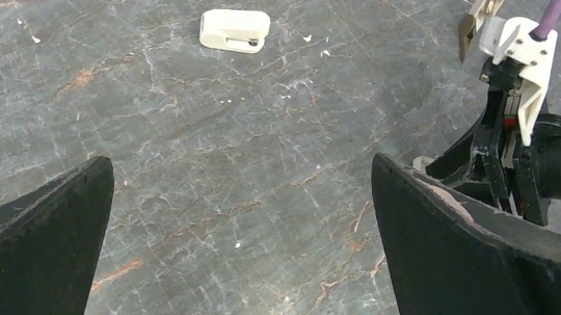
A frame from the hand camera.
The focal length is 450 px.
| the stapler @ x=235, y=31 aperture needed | 4 cm. |
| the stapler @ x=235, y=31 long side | 7 cm. |
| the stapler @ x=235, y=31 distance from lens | 43 cm. |
